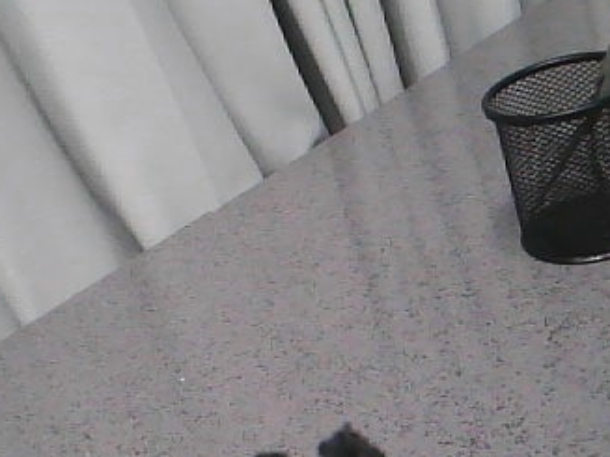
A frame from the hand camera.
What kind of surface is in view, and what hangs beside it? It is a grey speckled surface with pale curtains hanging along its edge.
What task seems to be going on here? The gripper seems to be working over a tabletop, perhaps to put something in or take something out of the mesh holder.
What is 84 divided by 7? 84 divided by 7 is 12.
Who's farther from the camera here, the surface at 226,290 or the bucket at 573,155? That's the surface at 226,290.
How distant is the surface at 17,304 from the bucket at 573,155? In meters, please. Around 0.412 m.
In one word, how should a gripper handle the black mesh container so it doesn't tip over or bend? Gently
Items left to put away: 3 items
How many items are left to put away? There are 3 items left to put away.
